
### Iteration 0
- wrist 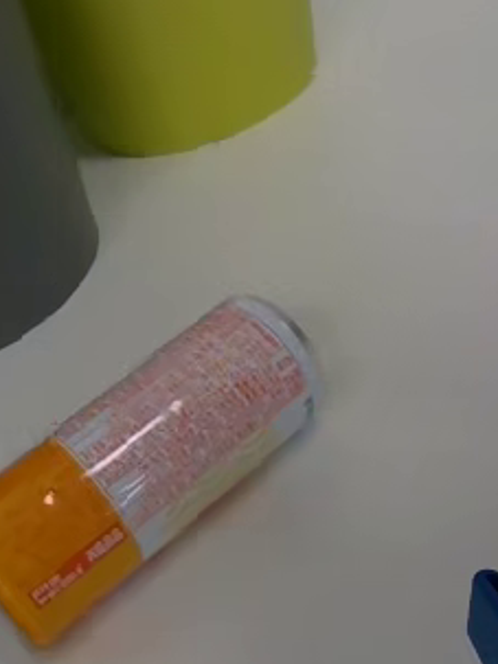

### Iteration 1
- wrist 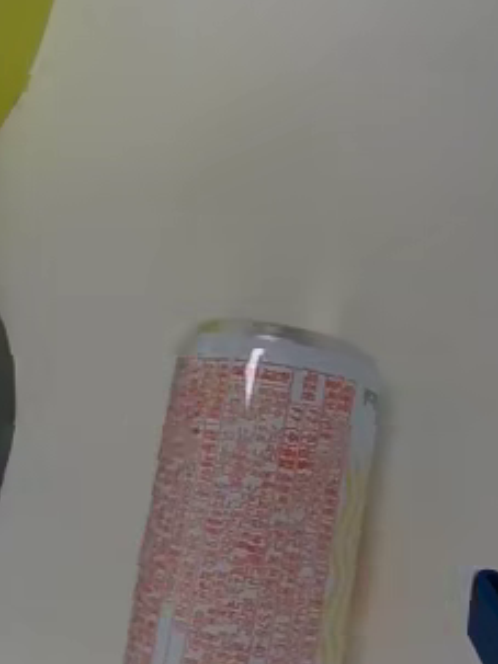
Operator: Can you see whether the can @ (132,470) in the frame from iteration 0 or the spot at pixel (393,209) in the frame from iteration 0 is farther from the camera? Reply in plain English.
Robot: The spot at pixel (393,209) in the frame from iteration 0 sits farther back.
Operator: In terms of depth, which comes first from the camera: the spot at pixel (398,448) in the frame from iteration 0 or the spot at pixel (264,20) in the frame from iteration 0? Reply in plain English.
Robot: The spot at pixel (398,448) in the frame from iteration 0.

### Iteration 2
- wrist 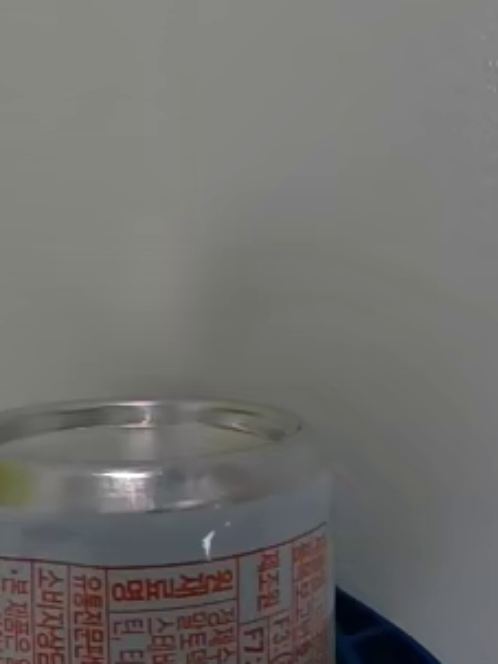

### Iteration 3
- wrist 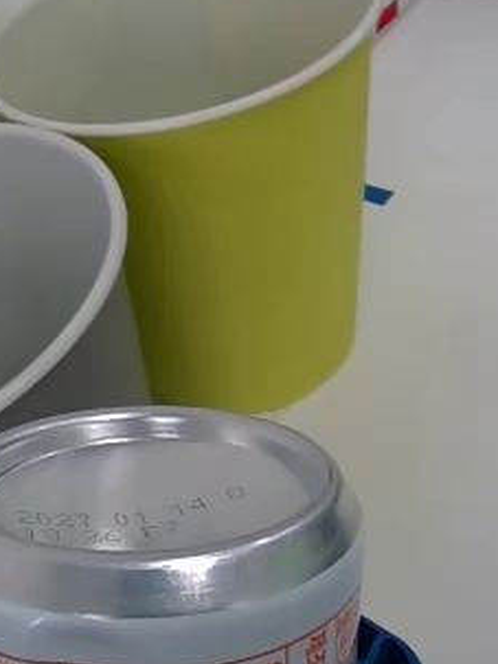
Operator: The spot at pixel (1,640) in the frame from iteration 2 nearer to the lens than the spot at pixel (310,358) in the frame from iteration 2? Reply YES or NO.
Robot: YES
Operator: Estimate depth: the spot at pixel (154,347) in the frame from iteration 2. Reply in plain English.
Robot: I'd say 0.141 meters.
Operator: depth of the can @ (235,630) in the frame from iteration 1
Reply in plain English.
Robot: It's roughly 0.186 meters from the lens.
